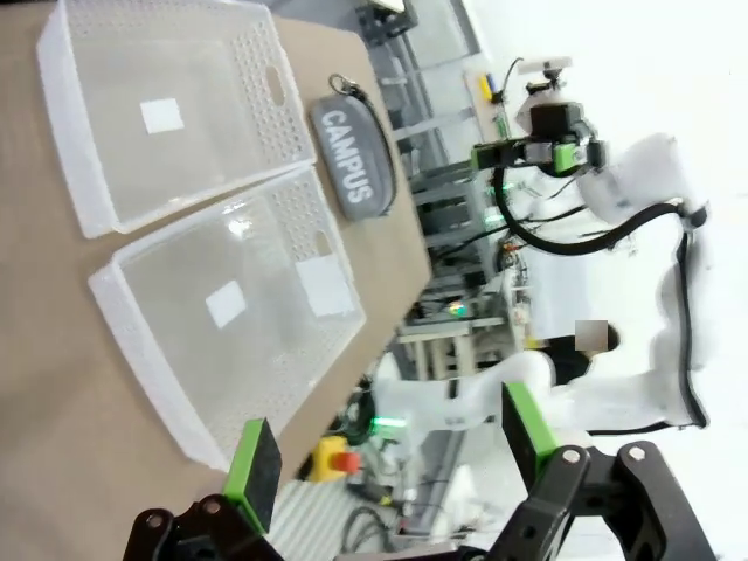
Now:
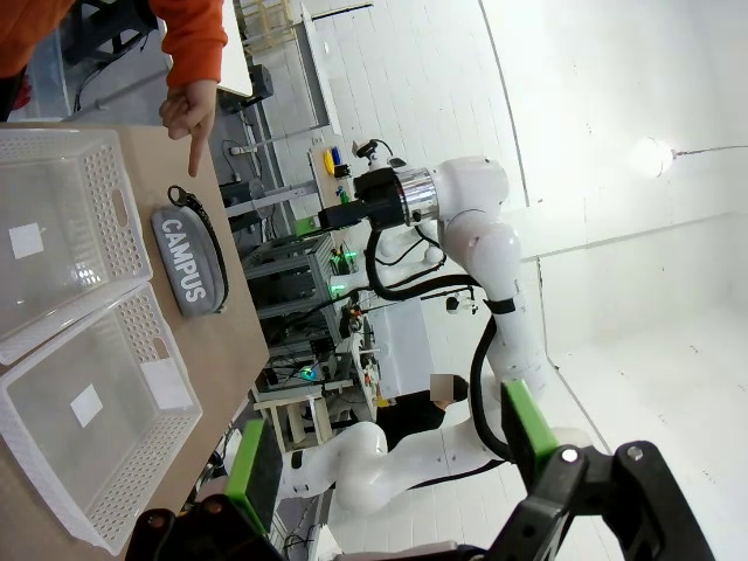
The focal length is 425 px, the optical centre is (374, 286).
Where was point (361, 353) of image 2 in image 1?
[514, 290]
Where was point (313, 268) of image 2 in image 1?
[469, 197]
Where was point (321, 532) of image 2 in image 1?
[458, 472]
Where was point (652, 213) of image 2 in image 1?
out of view
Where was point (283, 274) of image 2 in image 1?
[435, 205]
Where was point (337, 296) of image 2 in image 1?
[491, 228]
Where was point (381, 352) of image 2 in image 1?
[535, 289]
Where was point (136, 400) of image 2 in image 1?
[286, 303]
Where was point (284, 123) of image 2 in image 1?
[431, 53]
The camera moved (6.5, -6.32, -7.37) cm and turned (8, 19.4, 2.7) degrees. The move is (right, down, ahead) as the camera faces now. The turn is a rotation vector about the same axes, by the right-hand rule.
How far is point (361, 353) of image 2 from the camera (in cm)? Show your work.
Same point in image 1: (514, 290)
Lens distortion: small
Without the rotation = (514, 290) rotated by (-8, -19.4, -2.7) degrees = (367, 346)
Disparity in y = 346 - 353 = -7 px, too small to triangulate
Depth ~ 264.7 cm
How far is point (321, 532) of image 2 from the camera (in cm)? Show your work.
Same point in image 1: (458, 472)
Lens distortion: too large to triangulate
Depth ~ 113.3 cm
